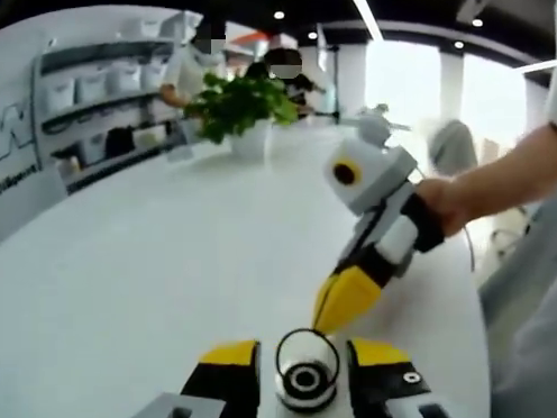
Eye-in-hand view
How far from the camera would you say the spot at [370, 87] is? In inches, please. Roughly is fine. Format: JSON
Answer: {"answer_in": 172}
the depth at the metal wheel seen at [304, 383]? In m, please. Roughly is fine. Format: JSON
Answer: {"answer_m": 0.13}
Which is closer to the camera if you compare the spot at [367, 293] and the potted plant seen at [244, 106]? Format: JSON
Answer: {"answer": "spot at [367, 293]"}
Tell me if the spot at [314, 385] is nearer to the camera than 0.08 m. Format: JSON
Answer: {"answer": false}
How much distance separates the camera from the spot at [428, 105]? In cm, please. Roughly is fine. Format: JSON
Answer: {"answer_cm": 385}
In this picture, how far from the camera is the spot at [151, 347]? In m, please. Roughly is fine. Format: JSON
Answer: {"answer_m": 0.17}
